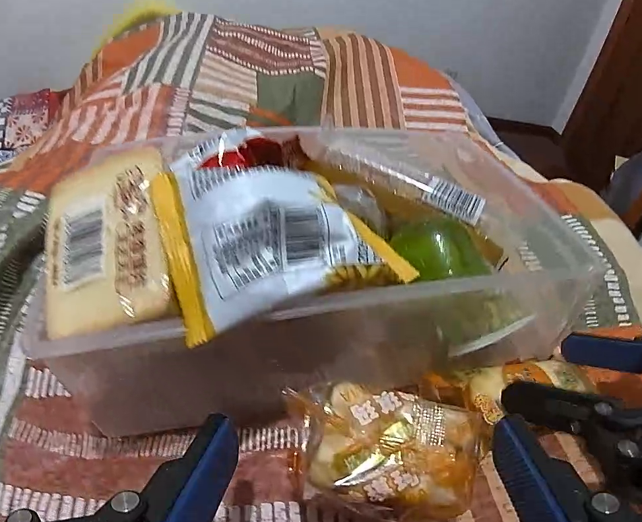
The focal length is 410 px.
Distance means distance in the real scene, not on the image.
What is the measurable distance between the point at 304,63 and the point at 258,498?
61.6cm

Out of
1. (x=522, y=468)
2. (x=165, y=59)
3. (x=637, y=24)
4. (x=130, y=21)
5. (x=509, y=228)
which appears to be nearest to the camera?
(x=522, y=468)

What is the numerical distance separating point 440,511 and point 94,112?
1.726 ft

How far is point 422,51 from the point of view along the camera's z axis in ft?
5.179

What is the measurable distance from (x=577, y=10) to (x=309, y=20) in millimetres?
1382

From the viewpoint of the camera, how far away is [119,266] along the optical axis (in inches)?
5.07

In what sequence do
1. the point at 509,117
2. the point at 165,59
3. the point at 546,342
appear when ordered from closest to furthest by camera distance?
1. the point at 546,342
2. the point at 165,59
3. the point at 509,117

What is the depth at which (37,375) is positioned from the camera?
0.179 meters

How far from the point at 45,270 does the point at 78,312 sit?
0.100ft

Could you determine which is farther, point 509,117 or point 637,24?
point 509,117

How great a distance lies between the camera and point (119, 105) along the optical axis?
0.429m

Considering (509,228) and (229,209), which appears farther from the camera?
(509,228)

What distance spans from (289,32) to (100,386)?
2.494 feet

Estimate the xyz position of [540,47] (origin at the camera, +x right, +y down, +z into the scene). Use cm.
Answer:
(107.0, -114.7, 165.5)

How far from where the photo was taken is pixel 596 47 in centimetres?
161.7

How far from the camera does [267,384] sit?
158mm

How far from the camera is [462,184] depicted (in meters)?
0.280

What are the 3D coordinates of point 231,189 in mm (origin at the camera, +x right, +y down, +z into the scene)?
(-29, -23, 128)

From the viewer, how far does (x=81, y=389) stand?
0.130 m

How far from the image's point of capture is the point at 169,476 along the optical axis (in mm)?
80

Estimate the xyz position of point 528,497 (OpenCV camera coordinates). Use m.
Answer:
(0.047, 0.053, 0.072)

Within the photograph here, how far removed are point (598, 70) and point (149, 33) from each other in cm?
216.3

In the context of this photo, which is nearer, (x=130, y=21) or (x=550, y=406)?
(x=550, y=406)
